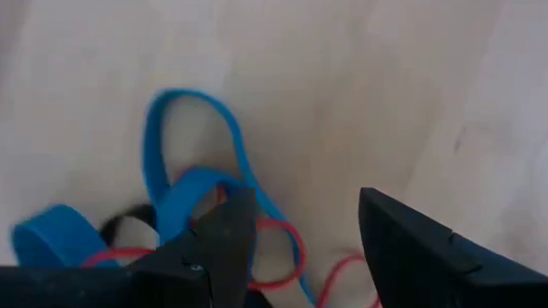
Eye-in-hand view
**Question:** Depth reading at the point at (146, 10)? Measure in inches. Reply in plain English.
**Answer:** Roughly 5.5 in from the viewpoint.

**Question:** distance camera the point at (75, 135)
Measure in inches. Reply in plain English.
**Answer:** Roughly 5.8 in from the viewpoint.

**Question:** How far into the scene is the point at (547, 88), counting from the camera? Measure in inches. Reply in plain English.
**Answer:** About 5.9 in from the camera.

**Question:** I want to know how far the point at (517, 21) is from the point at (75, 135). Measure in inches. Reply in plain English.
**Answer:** Approximately 7.9 in.

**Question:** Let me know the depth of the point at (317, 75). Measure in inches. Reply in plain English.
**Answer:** It's roughly 5.8 in from the lens.

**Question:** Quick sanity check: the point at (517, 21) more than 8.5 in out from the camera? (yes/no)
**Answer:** no

